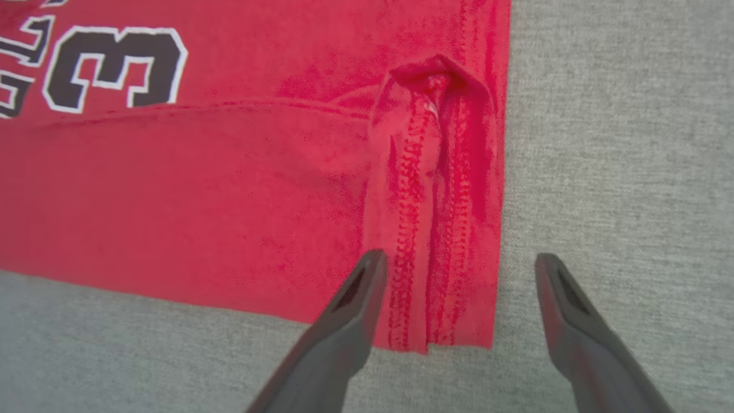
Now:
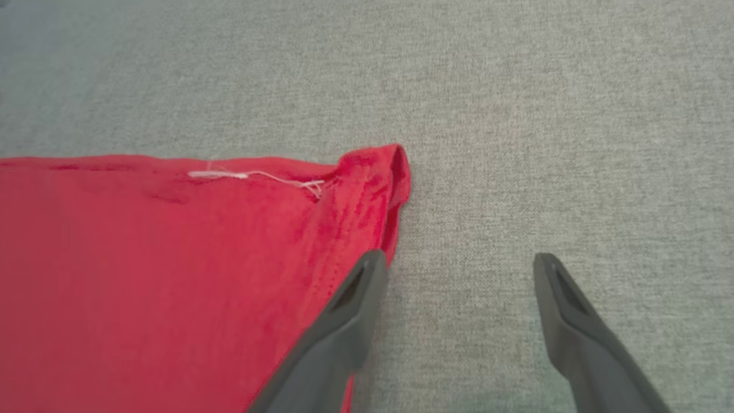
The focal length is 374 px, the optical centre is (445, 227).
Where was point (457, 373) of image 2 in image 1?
[628, 146]
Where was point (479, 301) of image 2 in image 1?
[656, 82]
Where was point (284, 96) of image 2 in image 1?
out of view
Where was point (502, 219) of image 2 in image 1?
[687, 3]
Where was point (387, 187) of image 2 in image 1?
moved
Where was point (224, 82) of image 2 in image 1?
out of view
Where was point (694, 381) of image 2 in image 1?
out of view
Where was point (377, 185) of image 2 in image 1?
moved
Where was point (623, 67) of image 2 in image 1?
out of view
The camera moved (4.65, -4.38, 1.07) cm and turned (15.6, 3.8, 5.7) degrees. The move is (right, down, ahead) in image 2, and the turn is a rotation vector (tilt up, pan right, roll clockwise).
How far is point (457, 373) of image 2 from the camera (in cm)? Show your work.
Same point in image 1: (628, 146)
Lens distortion: small
Without the rotation = (628, 146) rotated by (-15.6, -3.8, -5.7) degrees = (590, 234)
Shift in y = 234 - 373 = -139 px
Pixels from centre = 234 - 227 = 7 px
Depth = (focal length * move down - pixels from centre * move ahead) / shift = (374 * (-4.38) - 7 * 1.07) / (-139) = (-1638.12 - 7.49) / (-139) = -1645.61 / (-139) = 11.8 cm
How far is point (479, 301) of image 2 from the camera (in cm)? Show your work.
Same point in image 1: (656, 82)
Lens distortion: small
Without the rotation = (656, 82) rotated by (-15.6, -3.8, -5.7) degrees = (603, 176)
Shift in y = 176 - 301 = -125 px
Pixels from centre = 176 - 227 = -51 px
Depth = (focal length * move down - pixels from centre * move ahead) / shift = (374 * (-4.38) - (-51) * 1.07) / (-125) = (-1638.12 - (-54.57)) / (-125) = -1583.55 / (-125) = 12.7 cm
